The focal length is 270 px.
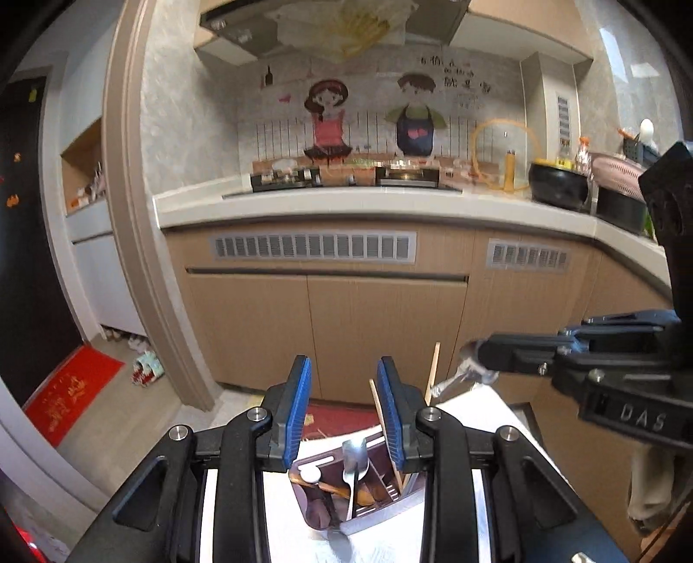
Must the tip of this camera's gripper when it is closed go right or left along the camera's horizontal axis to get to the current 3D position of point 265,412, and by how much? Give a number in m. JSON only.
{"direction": "left", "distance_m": 0.026}

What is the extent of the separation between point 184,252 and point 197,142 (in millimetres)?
473

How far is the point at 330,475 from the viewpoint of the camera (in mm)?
267

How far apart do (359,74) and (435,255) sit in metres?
0.919

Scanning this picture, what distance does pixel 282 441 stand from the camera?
0.071m

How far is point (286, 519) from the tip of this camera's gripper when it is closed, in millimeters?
319

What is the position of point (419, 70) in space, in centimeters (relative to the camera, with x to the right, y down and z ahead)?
(32.3, -98.4, 82.7)

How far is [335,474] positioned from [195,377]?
2.962ft

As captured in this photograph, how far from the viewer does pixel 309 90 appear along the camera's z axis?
0.948 m

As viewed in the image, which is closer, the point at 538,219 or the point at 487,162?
the point at 538,219

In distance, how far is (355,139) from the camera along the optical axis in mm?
1037

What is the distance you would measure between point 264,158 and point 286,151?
0.385 ft

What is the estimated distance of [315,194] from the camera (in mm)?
602

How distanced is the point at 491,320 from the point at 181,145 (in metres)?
1.212

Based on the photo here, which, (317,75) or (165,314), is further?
(317,75)

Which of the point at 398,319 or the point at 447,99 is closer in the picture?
the point at 398,319

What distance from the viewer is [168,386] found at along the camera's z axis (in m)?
1.112

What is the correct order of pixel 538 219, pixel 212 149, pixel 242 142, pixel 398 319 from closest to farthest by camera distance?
pixel 538 219, pixel 398 319, pixel 212 149, pixel 242 142

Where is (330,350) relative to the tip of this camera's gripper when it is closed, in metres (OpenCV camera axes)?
(-0.047, 0.144, 0.719)

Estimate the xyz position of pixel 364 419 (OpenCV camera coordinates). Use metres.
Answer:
(0.078, 0.496, 0.976)

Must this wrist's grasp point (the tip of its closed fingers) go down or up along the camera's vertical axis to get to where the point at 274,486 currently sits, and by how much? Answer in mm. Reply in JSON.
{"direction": "down", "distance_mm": 251}

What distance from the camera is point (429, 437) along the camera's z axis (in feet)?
0.236

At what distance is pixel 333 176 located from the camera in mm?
918

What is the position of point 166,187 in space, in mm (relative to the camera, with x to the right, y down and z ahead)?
(-615, -371, 716)

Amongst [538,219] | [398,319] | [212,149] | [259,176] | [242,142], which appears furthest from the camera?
[242,142]

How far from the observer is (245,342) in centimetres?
90.3

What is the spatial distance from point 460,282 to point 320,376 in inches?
22.49
